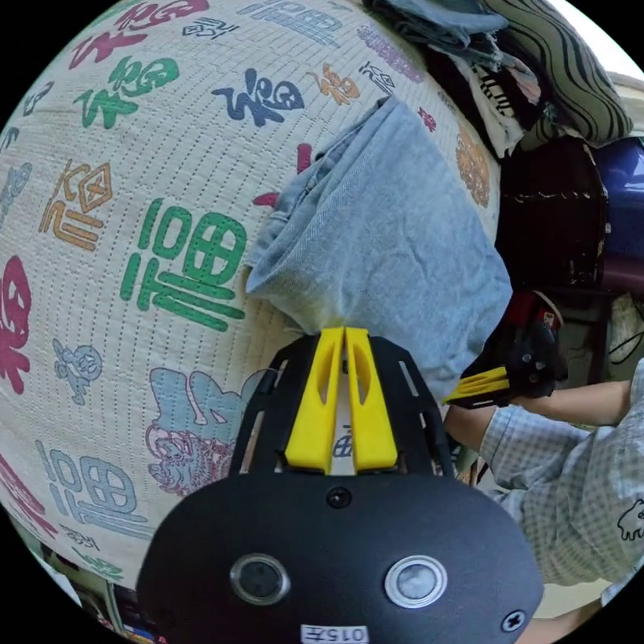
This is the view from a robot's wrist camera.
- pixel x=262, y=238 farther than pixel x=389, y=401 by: 6.9 centimeters.
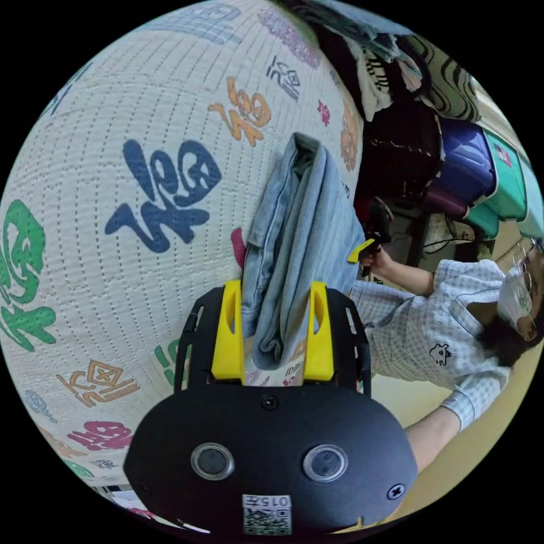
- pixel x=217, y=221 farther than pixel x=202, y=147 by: 3.4 centimeters.
